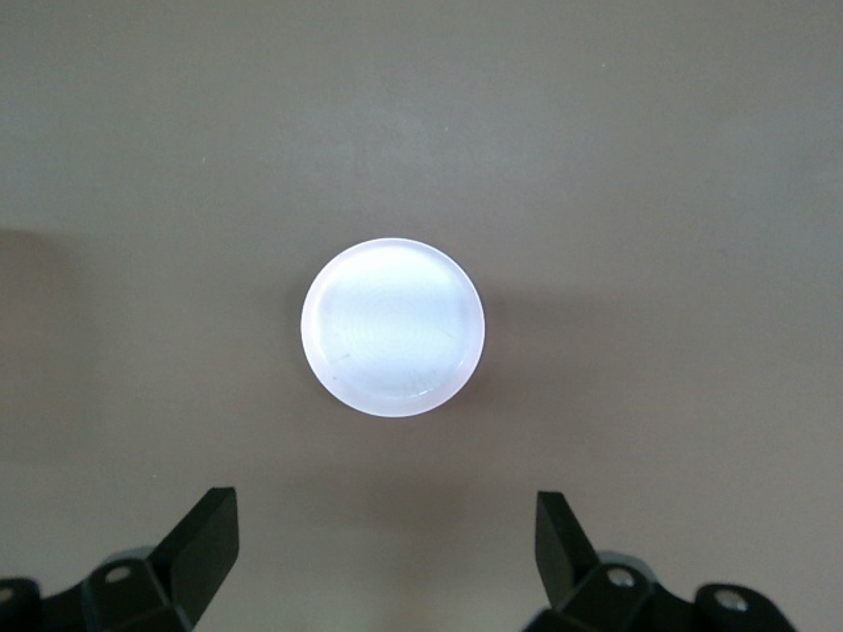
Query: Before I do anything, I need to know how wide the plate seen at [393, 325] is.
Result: 7.3 inches
